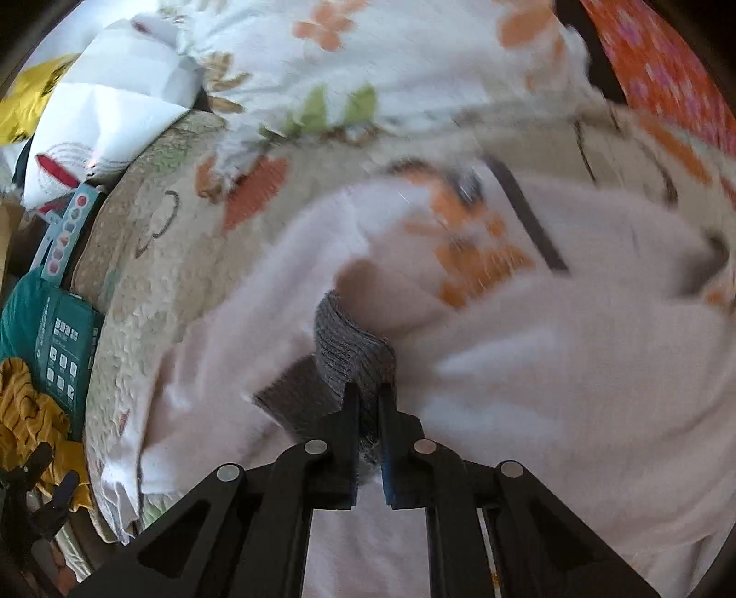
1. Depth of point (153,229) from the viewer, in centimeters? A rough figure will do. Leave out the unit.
31
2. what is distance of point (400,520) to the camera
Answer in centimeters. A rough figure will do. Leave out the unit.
12
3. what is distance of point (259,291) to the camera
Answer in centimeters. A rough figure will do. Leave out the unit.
20
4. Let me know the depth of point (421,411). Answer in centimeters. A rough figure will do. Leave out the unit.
13
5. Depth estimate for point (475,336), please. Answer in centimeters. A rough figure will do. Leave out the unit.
13
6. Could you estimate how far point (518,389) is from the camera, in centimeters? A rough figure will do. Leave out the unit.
12
